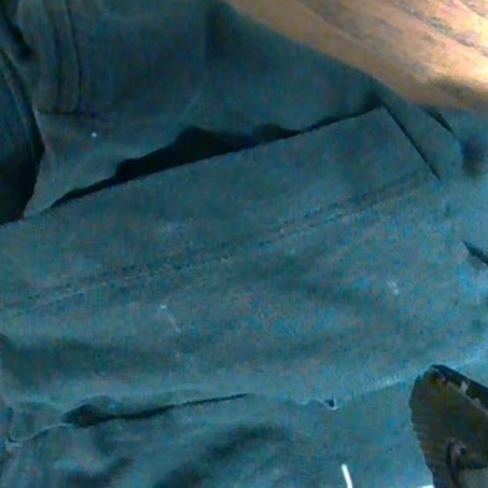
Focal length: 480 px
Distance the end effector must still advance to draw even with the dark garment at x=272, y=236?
0.050 m.
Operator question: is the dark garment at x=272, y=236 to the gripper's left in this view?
No.
